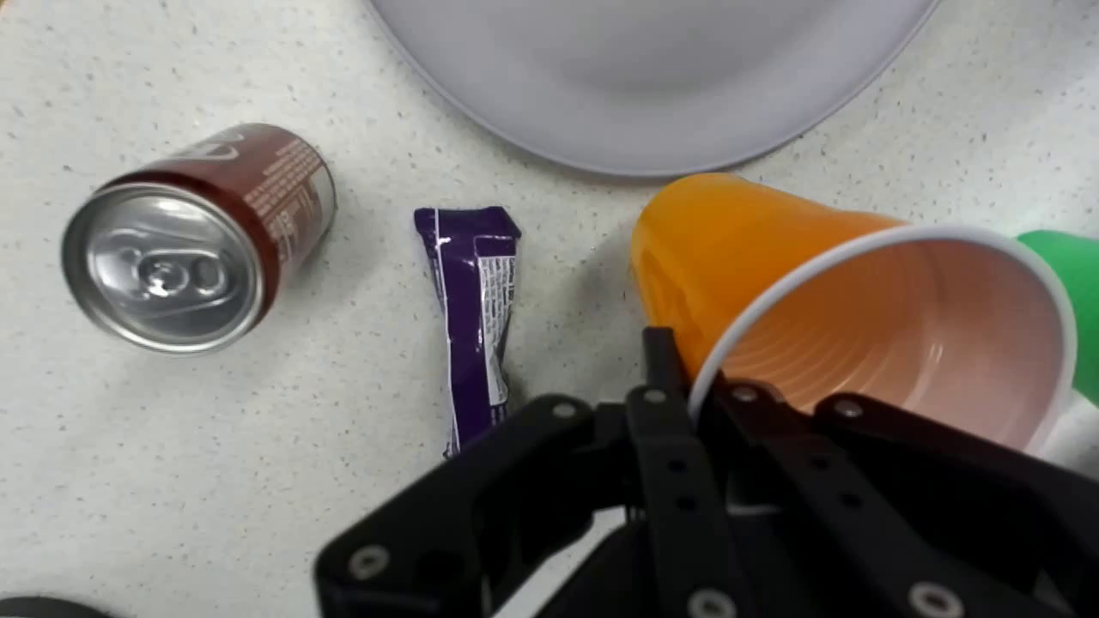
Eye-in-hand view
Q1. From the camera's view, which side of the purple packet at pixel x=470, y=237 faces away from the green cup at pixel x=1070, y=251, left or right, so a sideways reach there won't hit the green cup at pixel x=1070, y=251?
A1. Left.

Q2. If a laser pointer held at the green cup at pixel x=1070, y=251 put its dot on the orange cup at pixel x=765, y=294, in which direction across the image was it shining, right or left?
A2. Left.

